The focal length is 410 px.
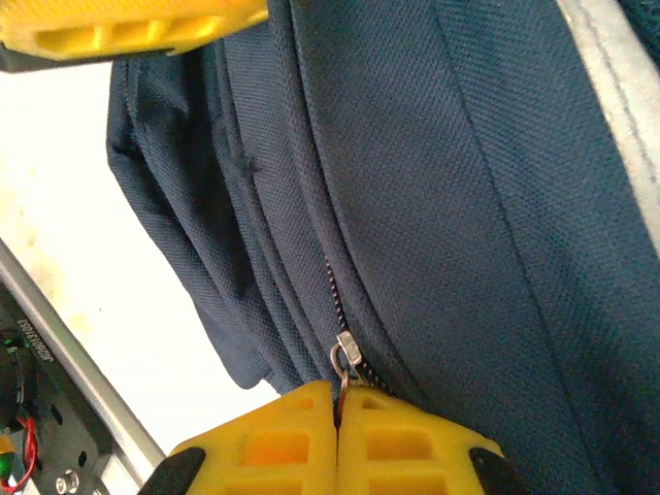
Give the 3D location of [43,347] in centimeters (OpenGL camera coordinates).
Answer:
(-19.5, -6.5, -27.4)

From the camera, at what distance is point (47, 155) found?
278 mm

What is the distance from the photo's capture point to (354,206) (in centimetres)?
9.2

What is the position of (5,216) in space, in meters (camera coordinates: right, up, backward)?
(-0.246, 0.027, -0.304)

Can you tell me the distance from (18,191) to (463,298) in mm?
337

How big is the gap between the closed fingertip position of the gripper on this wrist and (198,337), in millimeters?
132

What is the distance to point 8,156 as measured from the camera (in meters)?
0.305

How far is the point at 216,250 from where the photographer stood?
0.132 m

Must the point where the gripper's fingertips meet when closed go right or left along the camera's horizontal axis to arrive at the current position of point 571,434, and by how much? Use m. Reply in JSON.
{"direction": "right", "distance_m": 0.053}

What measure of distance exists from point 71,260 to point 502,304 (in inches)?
10.58

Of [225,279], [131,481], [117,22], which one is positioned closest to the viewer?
[117,22]

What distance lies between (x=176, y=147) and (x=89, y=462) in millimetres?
215

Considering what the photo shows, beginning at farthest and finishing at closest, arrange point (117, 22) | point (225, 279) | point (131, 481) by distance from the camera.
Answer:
point (131, 481) > point (225, 279) > point (117, 22)

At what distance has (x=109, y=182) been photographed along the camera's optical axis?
0.244m

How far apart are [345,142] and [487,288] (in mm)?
46

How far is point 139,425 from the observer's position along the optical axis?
230 millimetres

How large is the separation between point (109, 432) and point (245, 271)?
18.6cm

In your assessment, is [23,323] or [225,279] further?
[23,323]

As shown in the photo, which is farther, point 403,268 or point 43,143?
point 43,143

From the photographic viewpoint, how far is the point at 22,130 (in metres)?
0.296

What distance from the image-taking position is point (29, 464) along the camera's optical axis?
0.271 meters

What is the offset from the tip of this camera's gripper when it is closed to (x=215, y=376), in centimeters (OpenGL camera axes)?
(-5.8, -2.7, -10.8)

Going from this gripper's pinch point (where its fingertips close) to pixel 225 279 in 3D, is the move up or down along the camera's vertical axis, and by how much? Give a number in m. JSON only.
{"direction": "up", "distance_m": 0.026}

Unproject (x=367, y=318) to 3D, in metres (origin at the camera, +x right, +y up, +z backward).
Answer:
(0.009, -0.015, -0.093)

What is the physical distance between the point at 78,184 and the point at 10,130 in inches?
4.07

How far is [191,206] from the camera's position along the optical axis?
0.132 meters
